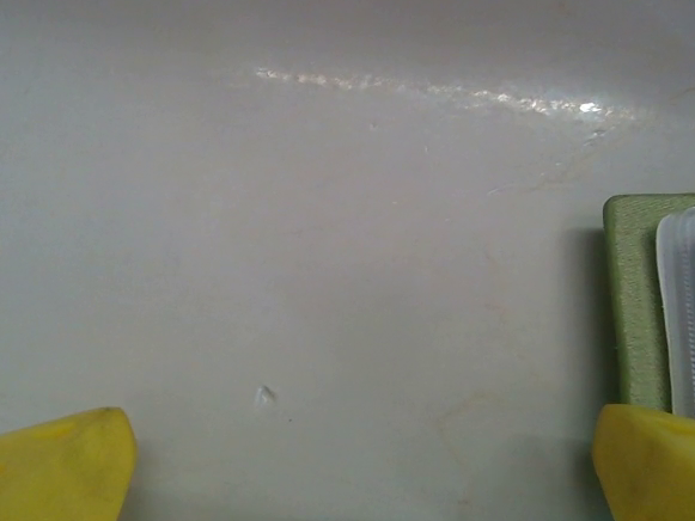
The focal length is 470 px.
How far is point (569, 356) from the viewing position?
10.8cm

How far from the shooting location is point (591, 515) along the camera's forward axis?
103 mm

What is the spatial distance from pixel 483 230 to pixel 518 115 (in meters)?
0.03

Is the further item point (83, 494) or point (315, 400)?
point (315, 400)

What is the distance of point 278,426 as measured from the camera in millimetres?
106

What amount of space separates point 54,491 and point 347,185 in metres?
0.08

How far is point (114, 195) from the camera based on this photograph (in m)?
0.11

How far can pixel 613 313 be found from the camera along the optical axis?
102 millimetres

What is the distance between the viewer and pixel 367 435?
0.347ft

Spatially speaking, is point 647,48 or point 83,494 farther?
point 647,48

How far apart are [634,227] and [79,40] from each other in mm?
141

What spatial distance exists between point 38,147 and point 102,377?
58mm

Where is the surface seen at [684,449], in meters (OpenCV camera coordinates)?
(0.051, 0.029, 0.070)

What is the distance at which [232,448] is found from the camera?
0.11 m

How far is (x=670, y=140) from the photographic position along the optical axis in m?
0.11

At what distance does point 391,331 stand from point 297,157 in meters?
0.05

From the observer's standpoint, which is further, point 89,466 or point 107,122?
point 107,122

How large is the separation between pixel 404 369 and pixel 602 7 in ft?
0.35

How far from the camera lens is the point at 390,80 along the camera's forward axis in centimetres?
11.7

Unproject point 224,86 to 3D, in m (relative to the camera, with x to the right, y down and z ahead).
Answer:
(-0.031, -0.043, 0.117)

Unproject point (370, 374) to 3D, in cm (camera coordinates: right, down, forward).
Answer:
(0.5, 2.6, 10.8)
